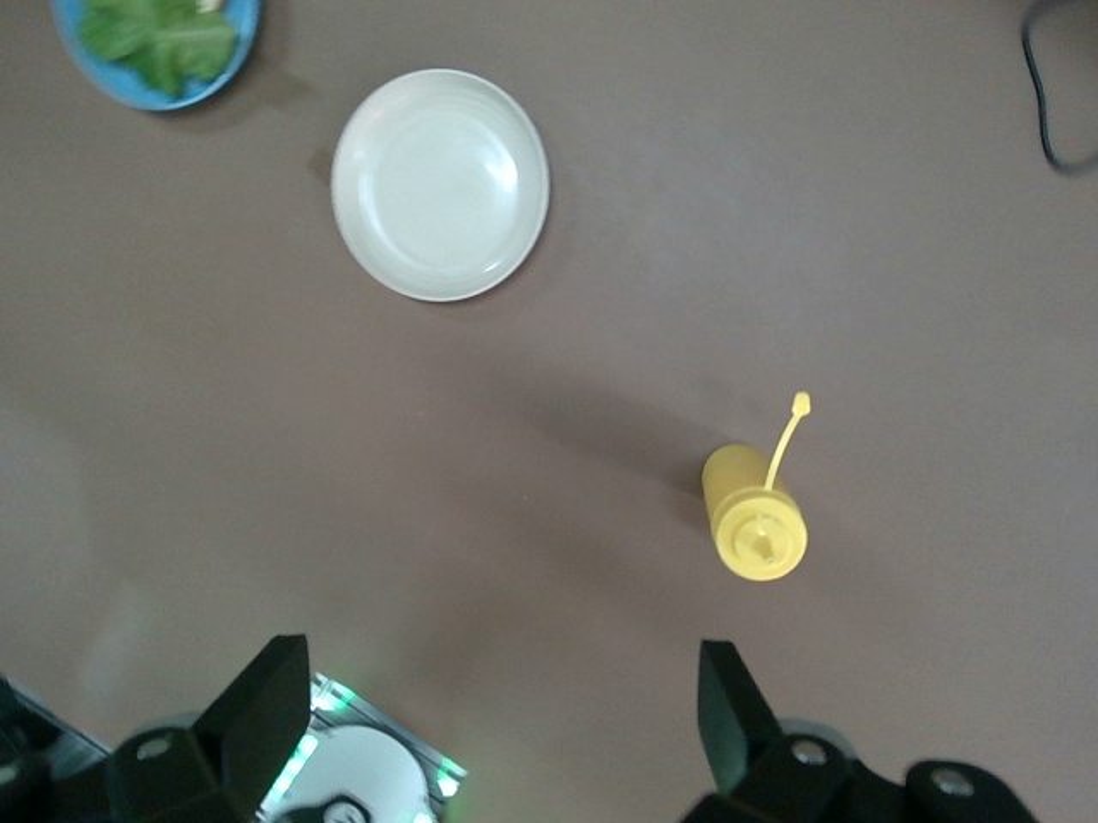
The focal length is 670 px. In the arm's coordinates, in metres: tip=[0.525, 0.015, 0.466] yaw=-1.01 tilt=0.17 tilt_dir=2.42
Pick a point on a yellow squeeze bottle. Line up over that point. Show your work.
Yellow squeeze bottle: pixel (755, 516)
Spot straight below the gripper: (617, 395)
Error right in the image: about 0.105 m
Error up in the image: about -0.061 m
Image right, in the arm's axes = (cos(yaw), sin(yaw)) = (cos(-1.01), sin(-1.01)) = (0.532, -0.847)
Image up, in the arm's axes = (-sin(yaw), cos(yaw)) = (0.847, 0.532)
Move = error right * image right + error up * image up = 0.105 * (0.532, -0.847) + (-0.061) * (0.847, 0.532) = (0.004, -0.121) m
New position = tip + move = (0.525, 0.015) + (0.004, -0.121) = (0.529, -0.106) m
Distance to move = sqrt(0.004^2 + (-0.121)^2) = 0.121 m
Lined up before the move (within 0.02 m)? 0.121 >= 0.02, so no
